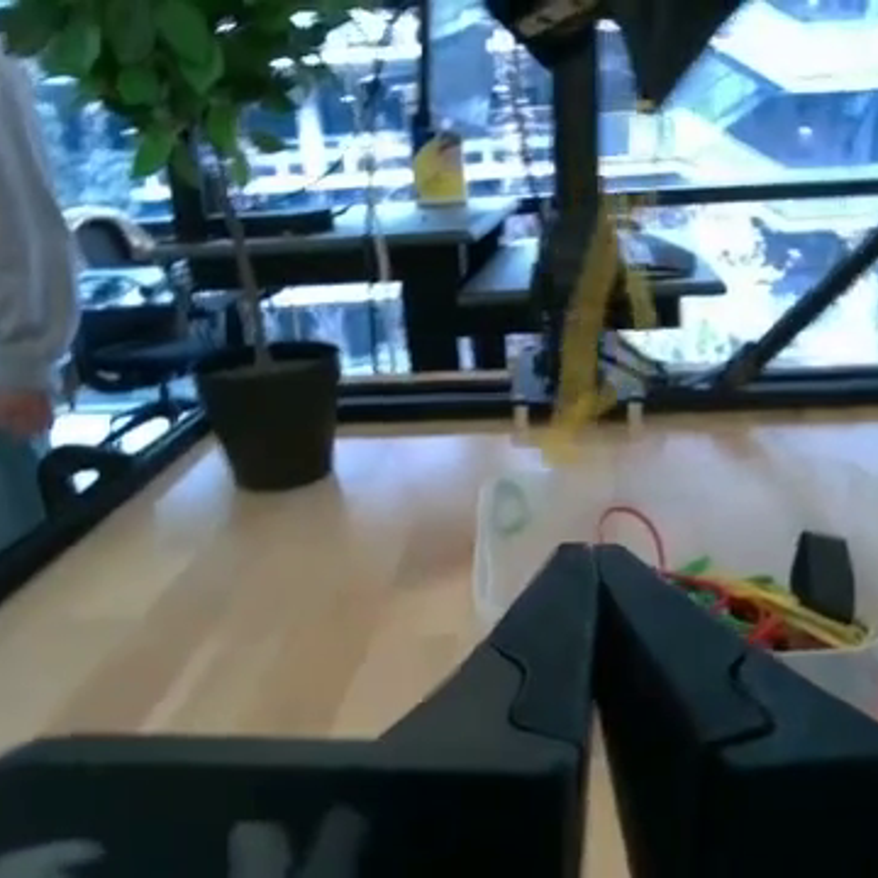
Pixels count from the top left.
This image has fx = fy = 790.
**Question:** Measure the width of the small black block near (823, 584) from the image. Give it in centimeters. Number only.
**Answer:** 2.8

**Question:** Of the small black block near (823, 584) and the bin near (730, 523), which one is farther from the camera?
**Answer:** bin

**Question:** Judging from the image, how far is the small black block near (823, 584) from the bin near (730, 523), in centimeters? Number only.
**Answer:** 14.9

